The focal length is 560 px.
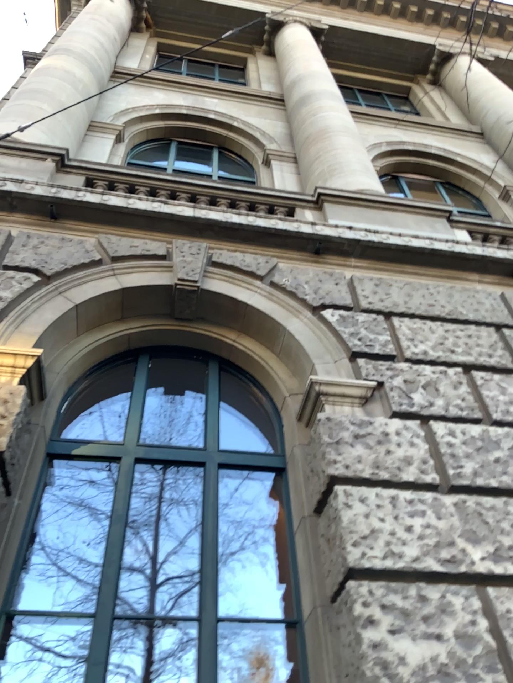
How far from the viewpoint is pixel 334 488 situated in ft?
9.88

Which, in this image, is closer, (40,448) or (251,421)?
(40,448)

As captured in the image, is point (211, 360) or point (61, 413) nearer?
point (61, 413)

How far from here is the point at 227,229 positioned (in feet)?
15.3

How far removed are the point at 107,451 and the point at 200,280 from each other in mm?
1409

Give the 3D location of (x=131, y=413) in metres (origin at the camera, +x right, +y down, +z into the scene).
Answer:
(-0.84, 0.53, 3.81)

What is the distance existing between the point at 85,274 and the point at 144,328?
22.5 inches

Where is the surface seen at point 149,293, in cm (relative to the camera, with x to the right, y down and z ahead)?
(-79, -31, 423)

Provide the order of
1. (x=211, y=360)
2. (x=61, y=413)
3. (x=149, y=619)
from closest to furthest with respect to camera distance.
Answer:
(x=149, y=619) → (x=61, y=413) → (x=211, y=360)

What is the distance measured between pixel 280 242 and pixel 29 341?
7.13 feet

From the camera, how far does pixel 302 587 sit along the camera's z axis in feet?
10.2

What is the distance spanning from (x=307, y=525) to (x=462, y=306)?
2.21 metres

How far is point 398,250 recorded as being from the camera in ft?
15.8

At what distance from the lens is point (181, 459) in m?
3.65

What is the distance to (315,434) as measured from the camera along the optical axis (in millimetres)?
3387

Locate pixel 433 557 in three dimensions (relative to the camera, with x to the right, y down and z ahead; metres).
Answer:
(0.86, 1.08, 2.73)

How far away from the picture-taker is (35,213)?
4.41 meters

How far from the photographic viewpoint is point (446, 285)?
4.62m

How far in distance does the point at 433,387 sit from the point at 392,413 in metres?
0.41

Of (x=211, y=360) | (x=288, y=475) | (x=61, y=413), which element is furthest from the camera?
(x=211, y=360)

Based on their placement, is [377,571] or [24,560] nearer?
[377,571]

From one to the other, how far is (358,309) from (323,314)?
0.30 meters

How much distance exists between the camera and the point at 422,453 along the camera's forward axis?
3248 mm
